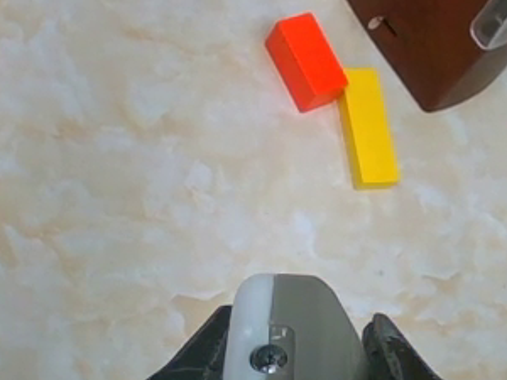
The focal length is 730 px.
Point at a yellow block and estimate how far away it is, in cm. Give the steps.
Position in the image: (360, 105)
Edge pixels: (354, 67), (378, 188)
Apparent span = √((378 − 354)² + (188 − 67)²) = 123 px
Actual span ≈ 7.7 cm
Depth = focal length × actual span / apparent span = 730 × 7.7 / 123 = 45.7 cm
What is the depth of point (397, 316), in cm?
42.5
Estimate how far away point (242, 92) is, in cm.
43.2
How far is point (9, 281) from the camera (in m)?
0.355
